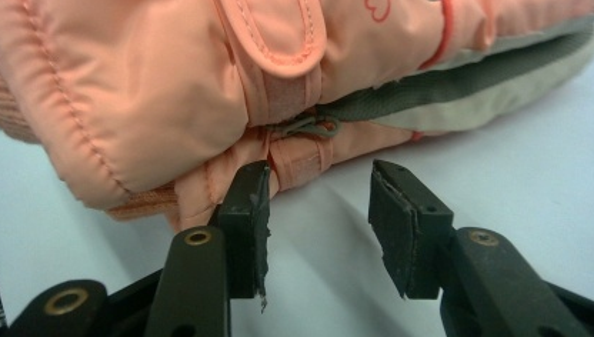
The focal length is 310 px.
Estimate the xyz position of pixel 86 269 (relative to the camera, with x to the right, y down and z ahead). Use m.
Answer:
(-0.089, 0.043, 0.129)

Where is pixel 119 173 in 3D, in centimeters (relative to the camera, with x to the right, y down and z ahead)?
(-5.0, 0.1, 8.6)

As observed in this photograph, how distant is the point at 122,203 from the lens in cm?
9.4

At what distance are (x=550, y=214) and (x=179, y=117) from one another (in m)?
0.140

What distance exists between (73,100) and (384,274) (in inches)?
4.56

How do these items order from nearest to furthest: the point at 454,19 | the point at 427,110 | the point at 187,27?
1. the point at 187,27
2. the point at 454,19
3. the point at 427,110

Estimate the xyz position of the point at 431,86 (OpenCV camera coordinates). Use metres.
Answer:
(0.057, -0.035, 0.130)

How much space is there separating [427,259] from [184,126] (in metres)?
0.072

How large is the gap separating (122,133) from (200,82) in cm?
2.5

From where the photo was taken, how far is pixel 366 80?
0.346 feet

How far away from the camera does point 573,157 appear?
5.18 inches

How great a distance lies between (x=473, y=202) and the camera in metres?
0.127

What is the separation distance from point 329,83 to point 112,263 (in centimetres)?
11.5

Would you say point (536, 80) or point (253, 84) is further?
point (536, 80)

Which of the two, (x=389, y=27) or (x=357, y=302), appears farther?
(x=357, y=302)

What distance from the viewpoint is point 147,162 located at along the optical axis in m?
0.088

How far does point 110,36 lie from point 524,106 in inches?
6.70

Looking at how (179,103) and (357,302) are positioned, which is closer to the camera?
(179,103)

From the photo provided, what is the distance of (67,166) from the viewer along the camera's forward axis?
75 millimetres

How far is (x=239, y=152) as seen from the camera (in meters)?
0.094

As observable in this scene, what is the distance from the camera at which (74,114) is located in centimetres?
8.1

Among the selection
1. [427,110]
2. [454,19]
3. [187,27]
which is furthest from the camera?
[427,110]

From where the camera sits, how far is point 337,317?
0.113 m
